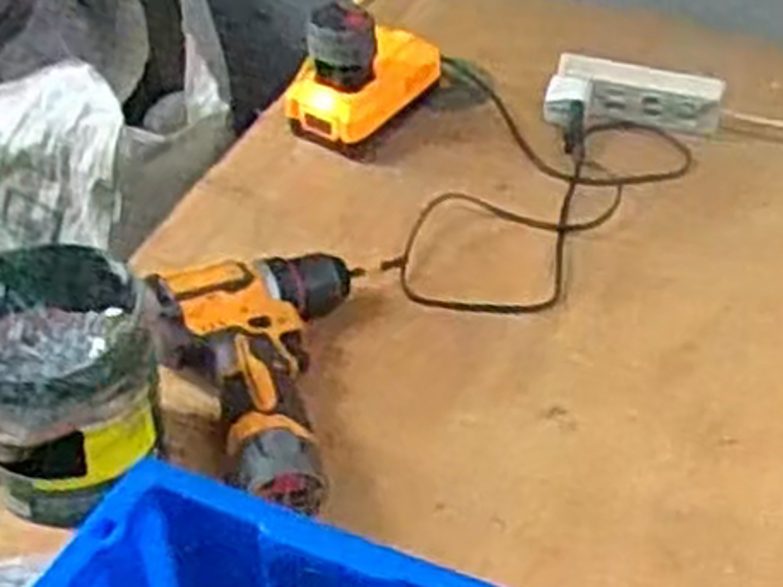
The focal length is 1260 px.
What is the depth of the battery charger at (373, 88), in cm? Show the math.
Edge pixels: (305, 29), (440, 80)
Real size ~ 11.9 cm
Size in the image = sqrt((440 - 305)**2 + (80 - 29)**2) = 144 px
Distance from the camera = focal length * real size / size in the image = 1260 * 11.9 / 144 = 104.1 cm
